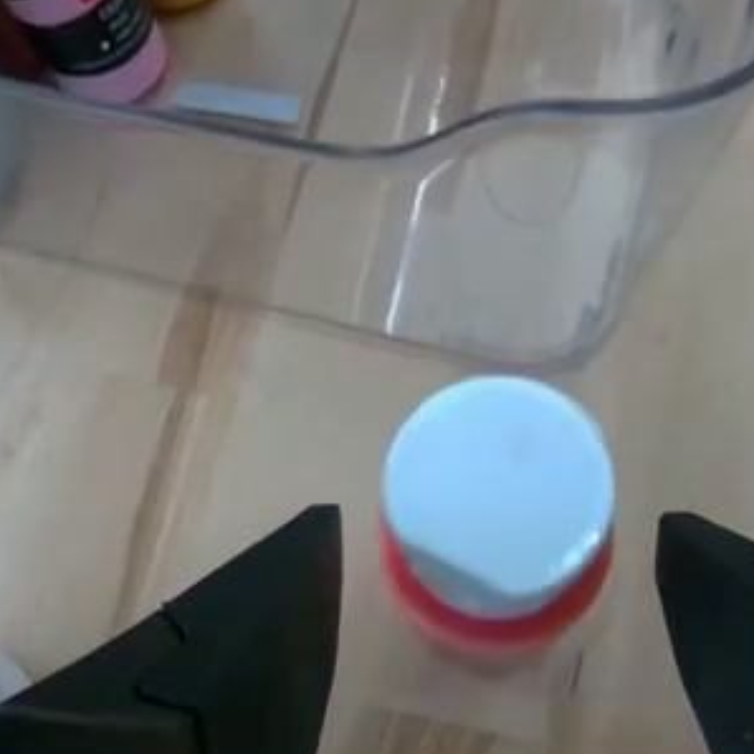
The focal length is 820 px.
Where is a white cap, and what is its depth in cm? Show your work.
Position in the image: (497, 479)
Edges: (415, 574), (580, 410)
Size in the image = sqrt((580 - 415)**2 + (574 - 410)**2) = 233 px
Actual size ~ 2.7 cm
Distance = focal length * actual size / size in the image = 820 * 2.7 / 233 = 9.5 cm
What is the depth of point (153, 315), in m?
0.218
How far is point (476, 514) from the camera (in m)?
0.092
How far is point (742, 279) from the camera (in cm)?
21.3
